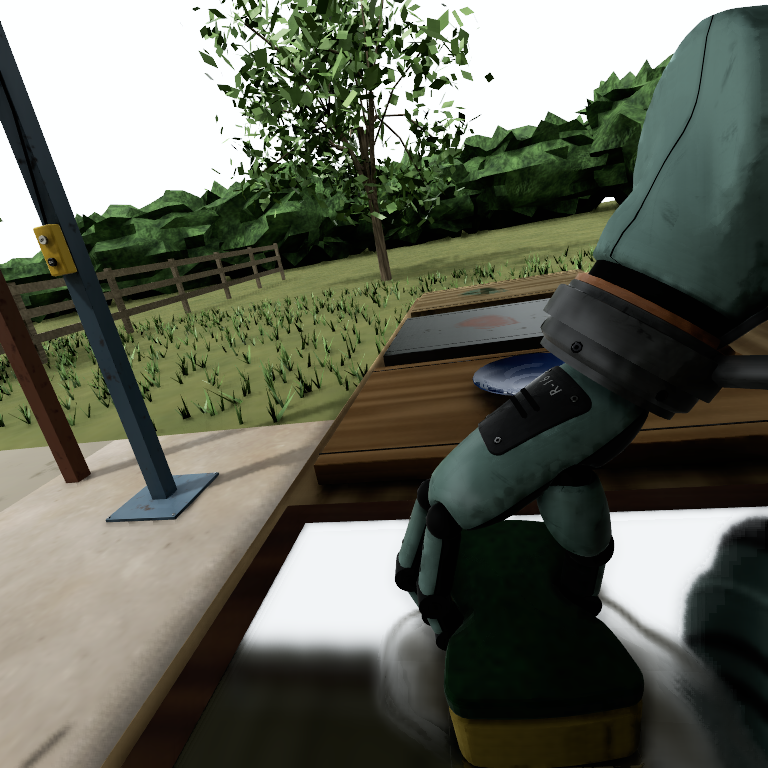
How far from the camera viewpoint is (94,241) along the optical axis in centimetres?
2029.9

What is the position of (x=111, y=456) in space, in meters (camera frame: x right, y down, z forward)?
(-1.666, 0.443, 2.751)

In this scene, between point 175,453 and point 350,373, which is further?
point 350,373

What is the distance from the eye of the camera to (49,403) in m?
2.35

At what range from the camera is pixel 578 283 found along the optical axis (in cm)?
16.1

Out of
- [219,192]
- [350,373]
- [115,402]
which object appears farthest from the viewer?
[219,192]

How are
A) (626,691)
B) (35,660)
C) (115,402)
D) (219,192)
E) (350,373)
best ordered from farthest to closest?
(219,192) → (350,373) → (115,402) → (35,660) → (626,691)

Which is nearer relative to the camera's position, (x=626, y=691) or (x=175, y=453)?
(x=626, y=691)

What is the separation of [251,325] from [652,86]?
70.096ft

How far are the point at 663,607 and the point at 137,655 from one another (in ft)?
4.89

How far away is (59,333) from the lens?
24.697 feet

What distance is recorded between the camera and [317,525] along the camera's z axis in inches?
12.49

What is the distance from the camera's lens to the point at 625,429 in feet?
0.51

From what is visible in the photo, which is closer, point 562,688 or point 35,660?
point 562,688

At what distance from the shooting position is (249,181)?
401.20 inches

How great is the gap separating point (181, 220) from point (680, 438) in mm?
24203

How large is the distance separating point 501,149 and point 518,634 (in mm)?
24648

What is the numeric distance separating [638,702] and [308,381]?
3.53 meters

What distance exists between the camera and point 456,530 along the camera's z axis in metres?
0.17

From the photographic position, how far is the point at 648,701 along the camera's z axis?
0.17 metres

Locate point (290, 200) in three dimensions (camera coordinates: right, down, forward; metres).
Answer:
(-4.425, -8.685, 21.302)

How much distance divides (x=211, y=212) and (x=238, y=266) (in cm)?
1047.8

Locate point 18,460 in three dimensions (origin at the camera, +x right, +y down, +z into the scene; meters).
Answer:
(-2.428, 0.508, 2.990)
